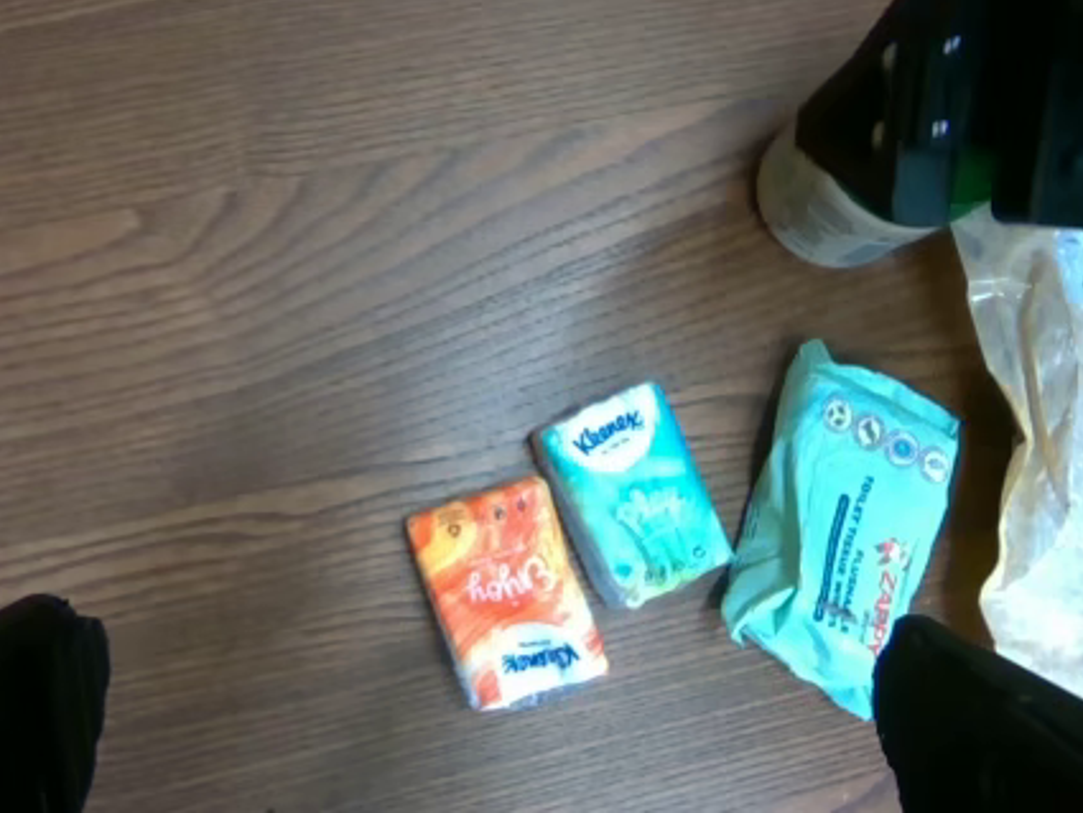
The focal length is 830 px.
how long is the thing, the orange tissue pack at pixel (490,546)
I'd put the orange tissue pack at pixel (490,546) at 7.4 cm.
